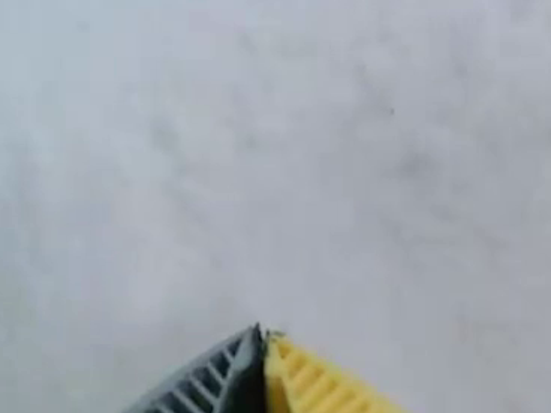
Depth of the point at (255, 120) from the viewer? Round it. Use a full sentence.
The point at (255, 120) is at a depth of 18 cm.
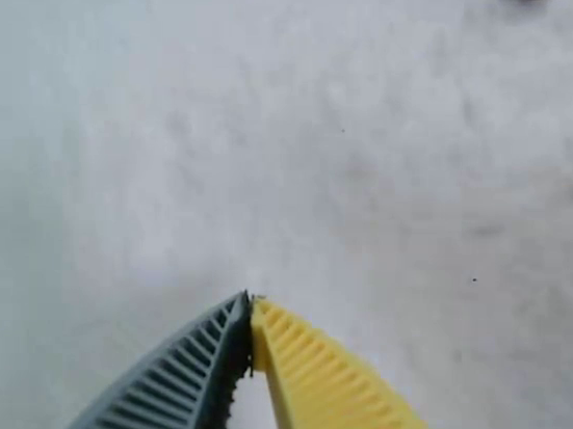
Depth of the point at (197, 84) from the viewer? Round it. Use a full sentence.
The point at (197, 84) is at a depth of 18 cm.
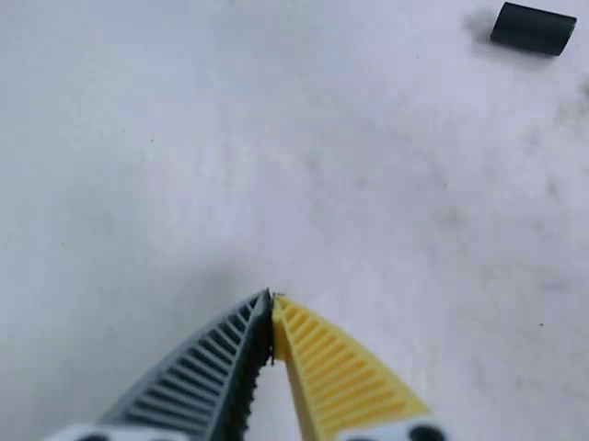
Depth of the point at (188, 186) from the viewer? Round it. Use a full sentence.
The point at (188, 186) is at a depth of 20 cm.
